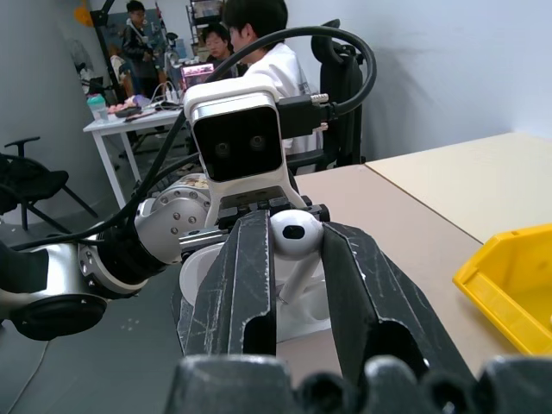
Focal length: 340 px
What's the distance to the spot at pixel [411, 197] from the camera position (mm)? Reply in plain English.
Measured from the camera, the spot at pixel [411, 197] is 572 millimetres away.
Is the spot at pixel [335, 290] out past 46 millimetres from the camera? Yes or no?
Yes.
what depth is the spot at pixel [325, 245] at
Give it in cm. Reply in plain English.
From the viewpoint of this photo, the spot at pixel [325, 245] is 9.6 centimetres away.
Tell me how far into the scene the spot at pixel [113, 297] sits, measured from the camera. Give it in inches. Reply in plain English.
The distance from the camera to the spot at pixel [113, 297] is 11.7 inches.
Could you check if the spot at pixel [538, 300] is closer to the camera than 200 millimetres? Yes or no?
No.
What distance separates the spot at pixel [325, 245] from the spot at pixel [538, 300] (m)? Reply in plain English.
Measured in 3D, the distance from the spot at pixel [325, 245] to the spot at pixel [538, 300] is 0.342 metres.
